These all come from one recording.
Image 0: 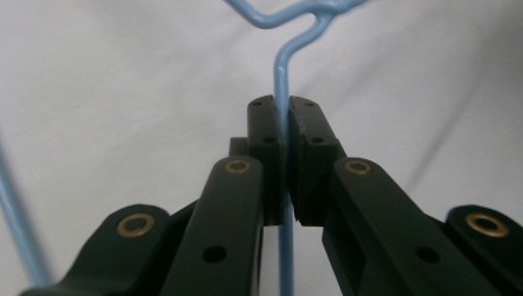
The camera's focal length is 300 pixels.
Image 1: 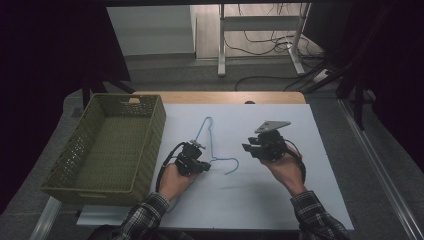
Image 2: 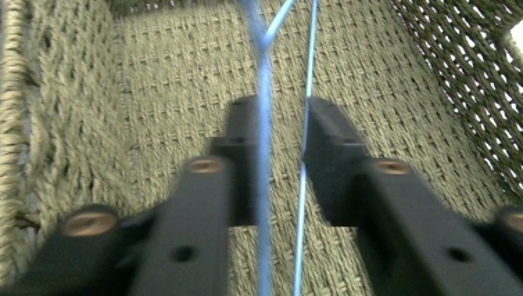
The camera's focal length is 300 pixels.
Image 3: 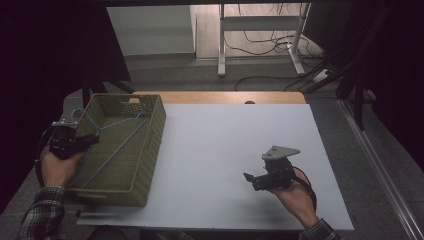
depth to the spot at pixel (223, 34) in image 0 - 13.5 centimetres
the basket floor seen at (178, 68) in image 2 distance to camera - 23.8 centimetres
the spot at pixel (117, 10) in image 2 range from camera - 25.7 centimetres
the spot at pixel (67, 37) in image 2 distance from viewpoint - 15.2 centimetres
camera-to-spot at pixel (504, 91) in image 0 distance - 17.5 centimetres
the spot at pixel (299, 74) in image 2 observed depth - 24.4 centimetres
